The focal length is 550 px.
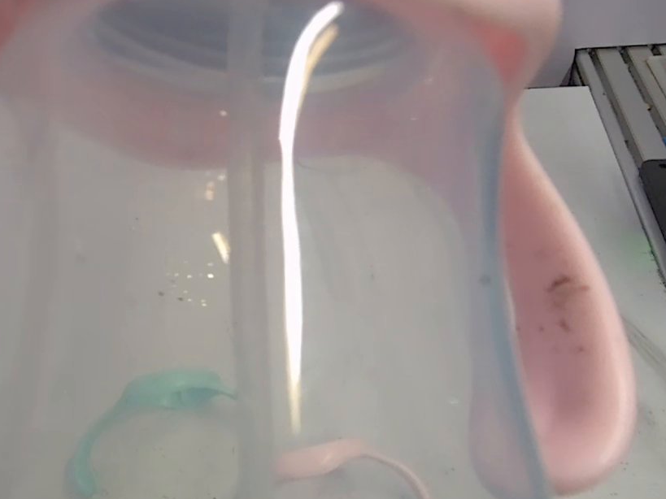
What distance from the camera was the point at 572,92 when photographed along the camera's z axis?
632 mm

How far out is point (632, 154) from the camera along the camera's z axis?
0.55m

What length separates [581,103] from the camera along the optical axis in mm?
613

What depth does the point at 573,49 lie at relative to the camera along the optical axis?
687 mm

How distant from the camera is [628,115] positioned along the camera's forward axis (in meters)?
0.59

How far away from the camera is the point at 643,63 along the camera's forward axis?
65.4 centimetres

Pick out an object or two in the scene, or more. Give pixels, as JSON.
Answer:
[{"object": "held bottle", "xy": [235, 348]}]

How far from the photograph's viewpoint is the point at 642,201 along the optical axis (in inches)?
19.83

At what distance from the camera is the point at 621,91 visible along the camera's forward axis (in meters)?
0.62
